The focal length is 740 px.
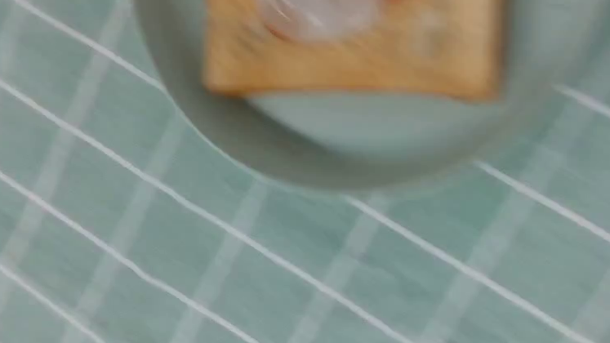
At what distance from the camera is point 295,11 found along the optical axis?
0.281 metres

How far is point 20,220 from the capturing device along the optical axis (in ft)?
1.244

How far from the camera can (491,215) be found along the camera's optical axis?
0.930 feet

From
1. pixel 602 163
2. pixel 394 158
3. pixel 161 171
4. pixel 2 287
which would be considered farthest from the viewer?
pixel 2 287

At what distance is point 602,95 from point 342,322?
141mm

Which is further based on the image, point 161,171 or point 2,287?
point 2,287

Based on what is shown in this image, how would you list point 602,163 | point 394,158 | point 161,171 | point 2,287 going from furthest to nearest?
point 2,287
point 161,171
point 394,158
point 602,163

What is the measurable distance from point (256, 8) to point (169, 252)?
0.402 ft

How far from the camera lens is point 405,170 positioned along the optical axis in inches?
11.52

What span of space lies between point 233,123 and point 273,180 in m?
0.030

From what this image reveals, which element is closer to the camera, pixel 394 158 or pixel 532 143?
pixel 532 143

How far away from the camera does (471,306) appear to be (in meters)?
0.292

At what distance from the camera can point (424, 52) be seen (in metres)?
0.263

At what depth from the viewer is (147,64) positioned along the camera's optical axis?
0.339m

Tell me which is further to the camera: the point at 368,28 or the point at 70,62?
the point at 70,62

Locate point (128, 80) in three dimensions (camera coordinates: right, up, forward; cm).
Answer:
(-7.9, 4.1, 34.4)

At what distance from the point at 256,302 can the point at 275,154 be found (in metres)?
0.069

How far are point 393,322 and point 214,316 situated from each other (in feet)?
0.277

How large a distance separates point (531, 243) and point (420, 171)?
51mm

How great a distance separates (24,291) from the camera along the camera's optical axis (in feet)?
1.255

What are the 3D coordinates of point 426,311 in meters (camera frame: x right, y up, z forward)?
(0.050, -0.057, 0.300)

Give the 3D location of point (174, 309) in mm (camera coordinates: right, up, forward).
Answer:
(-59, -63, 349)

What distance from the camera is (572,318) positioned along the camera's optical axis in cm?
27.7
